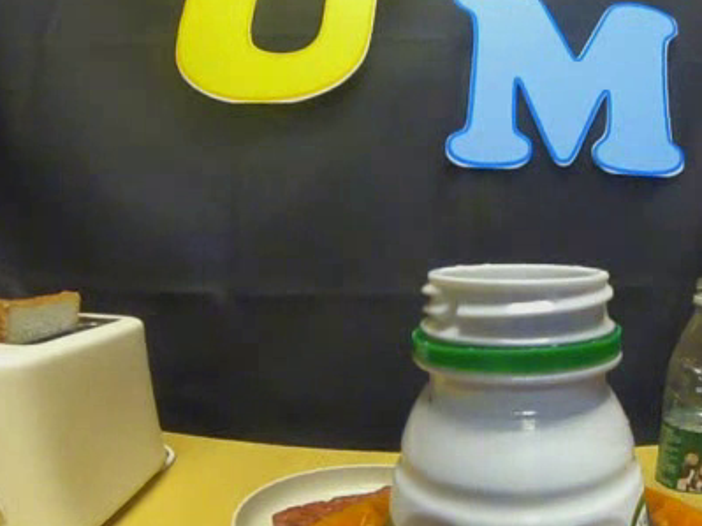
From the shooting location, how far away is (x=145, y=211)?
2.335 ft

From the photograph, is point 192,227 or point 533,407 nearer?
point 533,407

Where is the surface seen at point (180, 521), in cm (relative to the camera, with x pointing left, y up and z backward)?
(13.8, -20.6, -36.8)

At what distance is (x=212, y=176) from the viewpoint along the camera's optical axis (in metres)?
0.713

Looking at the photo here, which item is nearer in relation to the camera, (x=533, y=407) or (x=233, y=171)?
(x=533, y=407)

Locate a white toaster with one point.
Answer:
[43, 423]

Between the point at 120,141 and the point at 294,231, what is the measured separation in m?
0.281

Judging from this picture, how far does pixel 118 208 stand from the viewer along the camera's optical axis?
71.3cm

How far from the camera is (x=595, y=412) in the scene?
0.095 metres

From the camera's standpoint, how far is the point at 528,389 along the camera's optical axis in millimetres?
93

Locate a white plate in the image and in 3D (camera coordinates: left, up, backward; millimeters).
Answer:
(257, 519), at (73, -189, -346)

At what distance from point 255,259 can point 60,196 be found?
0.302 m

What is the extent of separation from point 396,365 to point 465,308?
62.0cm

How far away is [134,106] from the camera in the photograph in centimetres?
71.7

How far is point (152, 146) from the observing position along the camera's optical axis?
71.4 centimetres

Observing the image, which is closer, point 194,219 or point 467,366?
point 467,366

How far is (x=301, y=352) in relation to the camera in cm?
70.4

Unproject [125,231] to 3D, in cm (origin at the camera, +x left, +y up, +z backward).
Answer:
(29.7, 4.6, -71.2)

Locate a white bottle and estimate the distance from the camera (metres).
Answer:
[514,491], 0.088 metres

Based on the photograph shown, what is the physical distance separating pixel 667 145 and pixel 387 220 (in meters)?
0.409
